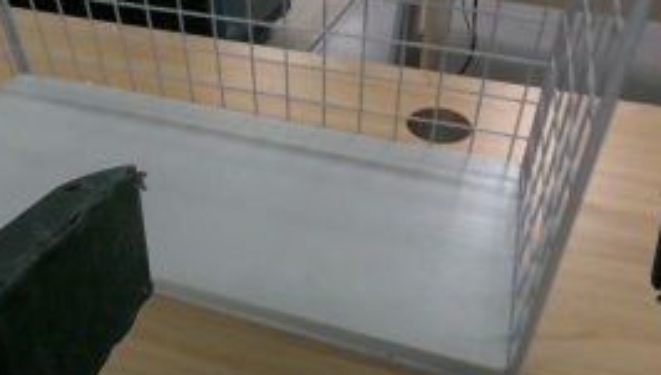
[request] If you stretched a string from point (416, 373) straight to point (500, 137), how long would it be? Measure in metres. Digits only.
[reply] 0.203
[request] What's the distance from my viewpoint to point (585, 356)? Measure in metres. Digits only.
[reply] 0.254
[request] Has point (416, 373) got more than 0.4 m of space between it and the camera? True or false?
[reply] false
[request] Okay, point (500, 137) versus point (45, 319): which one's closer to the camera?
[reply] point (45, 319)
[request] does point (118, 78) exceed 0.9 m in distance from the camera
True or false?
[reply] false
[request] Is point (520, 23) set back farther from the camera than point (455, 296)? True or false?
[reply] true
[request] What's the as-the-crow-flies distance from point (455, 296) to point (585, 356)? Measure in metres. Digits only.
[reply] 0.066
